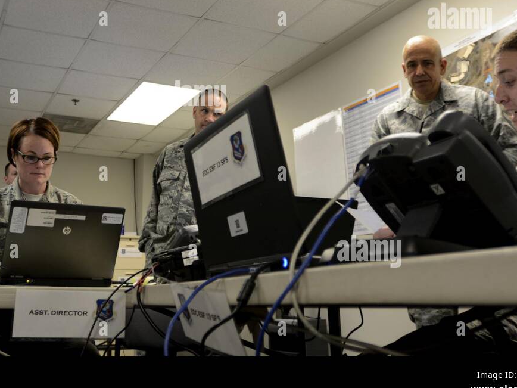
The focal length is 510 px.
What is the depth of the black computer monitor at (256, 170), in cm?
82.1
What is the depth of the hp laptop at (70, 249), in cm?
130.9
